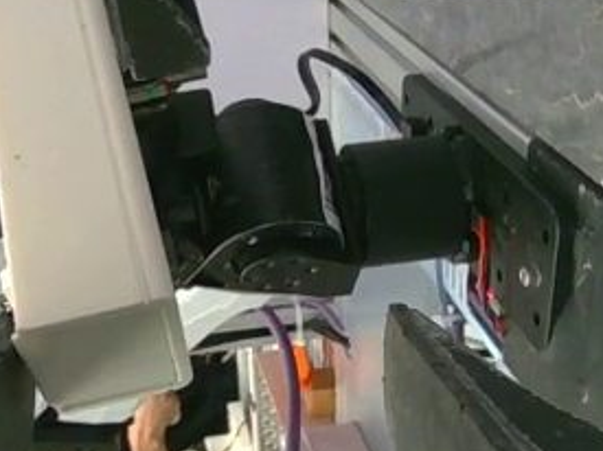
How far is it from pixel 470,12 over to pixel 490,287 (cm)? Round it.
14
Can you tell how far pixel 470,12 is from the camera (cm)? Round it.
48
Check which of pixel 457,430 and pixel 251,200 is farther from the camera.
pixel 251,200
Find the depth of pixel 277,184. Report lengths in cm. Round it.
42
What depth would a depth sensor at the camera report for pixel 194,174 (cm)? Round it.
42
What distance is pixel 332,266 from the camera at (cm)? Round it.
43
